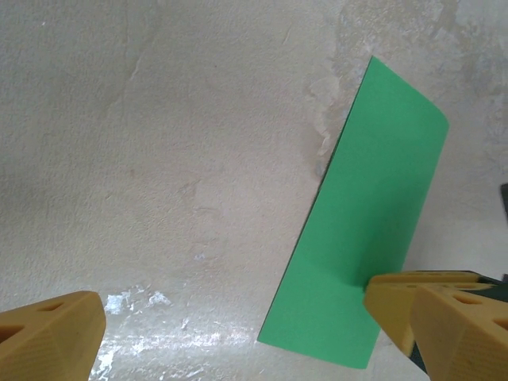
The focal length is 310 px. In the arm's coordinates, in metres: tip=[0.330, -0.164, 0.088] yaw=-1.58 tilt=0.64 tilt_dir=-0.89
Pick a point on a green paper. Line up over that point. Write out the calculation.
Green paper: pixel (360, 225)
Going straight down, the gripper lands at: (181, 248)
Gap right in the image ≈ 0.126 m
Gap up in the image ≈ 0.001 m
Image right, in the arm's axes = (cos(yaw), sin(yaw)) = (cos(-1.58), sin(-1.58)) = (-0.009, -1.000)
Image up, in the arm's axes = (-sin(yaw), cos(yaw)) = (1.000, -0.009)
Move = gap right × image right + gap up × image up = 0.126 × (-0.009, -1.000) + 0.001 × (1.000, -0.009) = (0.000, -0.126) m
Goal = tip + move = (0.330, -0.164) + (0.000, -0.126) = (0.330, -0.290) m
Length of the move = √(0.000² + (-0.126)²) = 0.126 m
Already lined up (within 0.02 m)? 0.126 ≥ 0.02, so no
